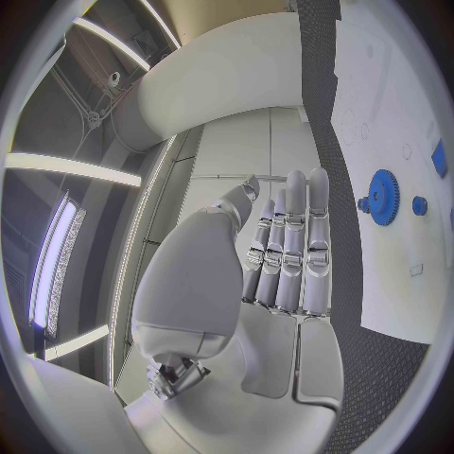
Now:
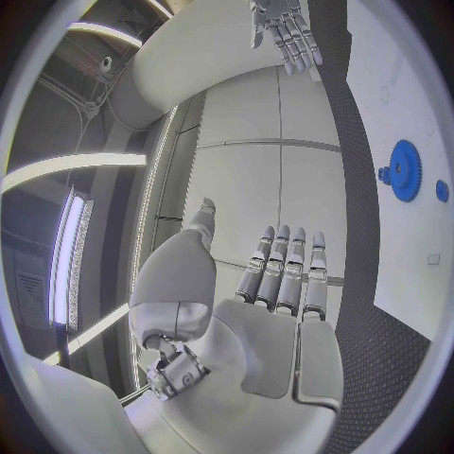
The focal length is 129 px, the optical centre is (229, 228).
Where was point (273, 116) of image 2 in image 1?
[264, 155]
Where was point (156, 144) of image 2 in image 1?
[152, 168]
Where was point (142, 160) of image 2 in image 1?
[137, 181]
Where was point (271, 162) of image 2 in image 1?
[261, 197]
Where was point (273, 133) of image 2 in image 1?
[264, 171]
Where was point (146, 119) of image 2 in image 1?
[145, 142]
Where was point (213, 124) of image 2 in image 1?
[207, 157]
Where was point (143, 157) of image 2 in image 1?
[138, 178]
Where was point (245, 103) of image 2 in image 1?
[239, 140]
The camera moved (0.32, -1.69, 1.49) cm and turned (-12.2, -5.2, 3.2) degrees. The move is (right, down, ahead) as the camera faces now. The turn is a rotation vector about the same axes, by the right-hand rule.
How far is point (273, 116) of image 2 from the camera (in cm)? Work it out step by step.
In image 1: (264, 155)
Lens distortion: too large to triangulate
Depth by eye ~ 92.4 cm
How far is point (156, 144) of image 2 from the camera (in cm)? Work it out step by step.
In image 1: (152, 168)
Lens distortion: too large to triangulate
Depth by eye ~ 126.7 cm
